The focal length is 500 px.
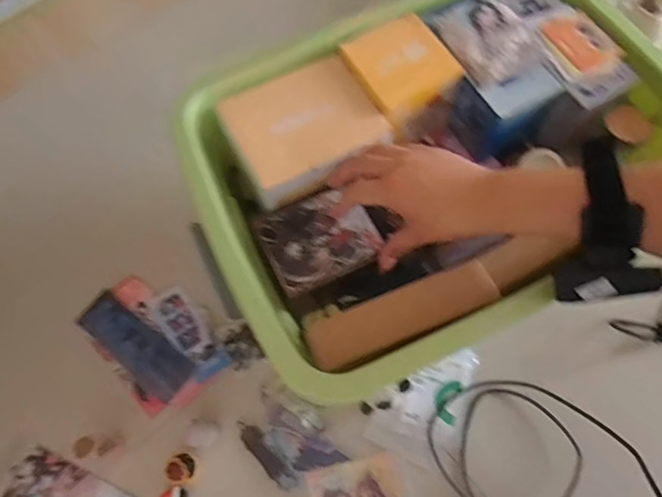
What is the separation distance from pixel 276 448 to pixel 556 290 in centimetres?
38.9

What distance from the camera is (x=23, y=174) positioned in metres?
0.898

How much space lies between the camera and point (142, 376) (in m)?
0.641

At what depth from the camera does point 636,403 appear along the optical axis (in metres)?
0.635

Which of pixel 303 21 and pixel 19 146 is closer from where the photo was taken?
pixel 19 146

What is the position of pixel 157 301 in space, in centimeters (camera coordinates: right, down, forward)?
(-23.8, 7.2, 68.2)

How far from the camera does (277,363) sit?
14.88 inches

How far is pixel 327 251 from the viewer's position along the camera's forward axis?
0.462m

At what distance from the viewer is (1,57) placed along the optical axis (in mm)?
804

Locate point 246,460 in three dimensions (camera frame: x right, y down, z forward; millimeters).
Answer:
(-102, 255, 601)

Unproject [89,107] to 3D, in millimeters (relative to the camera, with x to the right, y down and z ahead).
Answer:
(-446, -261, 921)

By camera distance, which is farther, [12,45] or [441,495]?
[12,45]

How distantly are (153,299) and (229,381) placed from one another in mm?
160

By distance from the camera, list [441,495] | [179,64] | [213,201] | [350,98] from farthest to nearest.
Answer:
1. [179,64]
2. [441,495]
3. [350,98]
4. [213,201]

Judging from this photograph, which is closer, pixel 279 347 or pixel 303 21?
pixel 279 347

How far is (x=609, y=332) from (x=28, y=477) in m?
0.743

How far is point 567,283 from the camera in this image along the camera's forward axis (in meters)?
0.370

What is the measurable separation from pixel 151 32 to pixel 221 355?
2.076 feet

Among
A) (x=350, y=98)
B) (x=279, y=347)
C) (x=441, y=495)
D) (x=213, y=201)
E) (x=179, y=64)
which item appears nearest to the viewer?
(x=279, y=347)

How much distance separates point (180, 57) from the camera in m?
0.969

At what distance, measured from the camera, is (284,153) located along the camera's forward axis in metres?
0.474

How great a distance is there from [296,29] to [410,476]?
2.801ft

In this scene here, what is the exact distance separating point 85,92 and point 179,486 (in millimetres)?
705
